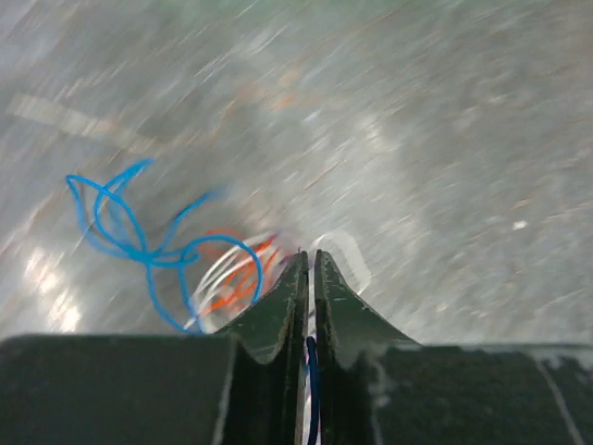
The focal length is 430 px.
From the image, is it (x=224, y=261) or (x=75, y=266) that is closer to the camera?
(x=75, y=266)

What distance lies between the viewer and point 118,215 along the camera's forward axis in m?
0.224

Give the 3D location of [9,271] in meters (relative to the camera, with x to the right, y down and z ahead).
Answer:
(-0.136, 0.023, 0.208)

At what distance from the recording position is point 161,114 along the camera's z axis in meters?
0.230

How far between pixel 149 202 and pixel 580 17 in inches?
15.28

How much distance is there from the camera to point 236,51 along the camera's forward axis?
24.3cm

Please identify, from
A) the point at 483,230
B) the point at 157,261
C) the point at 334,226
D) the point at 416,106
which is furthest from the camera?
the point at 483,230

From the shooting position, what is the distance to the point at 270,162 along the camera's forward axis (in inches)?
9.98

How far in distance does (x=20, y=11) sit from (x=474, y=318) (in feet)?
1.109

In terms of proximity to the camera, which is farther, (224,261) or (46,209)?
(224,261)

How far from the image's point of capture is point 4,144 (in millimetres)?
205

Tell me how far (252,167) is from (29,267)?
12.3 cm

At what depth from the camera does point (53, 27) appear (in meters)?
0.209

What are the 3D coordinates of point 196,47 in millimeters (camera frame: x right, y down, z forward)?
(-55, -97, 235)

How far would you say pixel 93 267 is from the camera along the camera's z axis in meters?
0.221

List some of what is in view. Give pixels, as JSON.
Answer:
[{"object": "dark blue cable", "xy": [313, 383]}]

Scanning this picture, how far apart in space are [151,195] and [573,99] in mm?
353

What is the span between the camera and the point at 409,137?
290 millimetres
